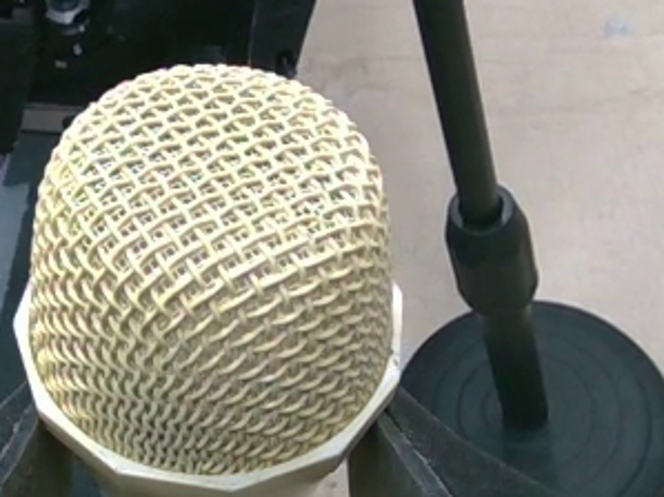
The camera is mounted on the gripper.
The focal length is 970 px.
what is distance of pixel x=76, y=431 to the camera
109 mm
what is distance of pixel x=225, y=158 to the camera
102 mm
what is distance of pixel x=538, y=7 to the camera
534 mm
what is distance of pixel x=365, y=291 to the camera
106 mm
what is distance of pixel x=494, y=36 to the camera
530 mm
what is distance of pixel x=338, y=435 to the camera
112 mm
